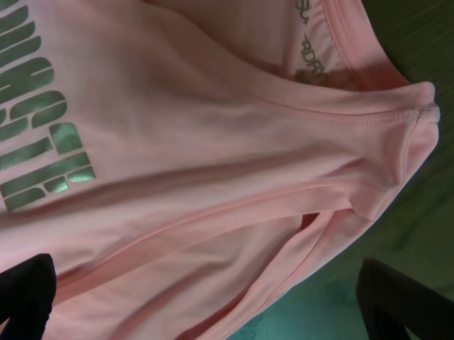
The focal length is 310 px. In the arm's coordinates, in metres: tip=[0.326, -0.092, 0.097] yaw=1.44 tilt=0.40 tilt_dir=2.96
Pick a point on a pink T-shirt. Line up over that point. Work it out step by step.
Pink T-shirt: at (175, 142)
Where the gripper would land: (203, 218)
Gap right in the picture ≈ -0.018 m
Gap up in the picture ≈ 0.049 m
Picture right, in the arm's axes = (cos(yaw), sin(yaw)) = (cos(1.44), sin(1.44)) = (0.130, 0.991)
Picture up, in the arm's axes = (-sin(yaw), cos(yaw)) = (-0.991, 0.130)
Move = gap right * picture right + gap up * picture up = -0.018 * (0.130, 0.991) + 0.049 * (-0.991, 0.130) = (-0.051, -0.011) m
New position = tip + move = (0.326, -0.092) + (-0.051, -0.011) = (0.275, -0.103) m
Length of the move = sqrt((-0.051)^2 + (-0.011)^2) = 0.052 m
Lined up already (within 0.02 m)? 0.052 >= 0.02, so no
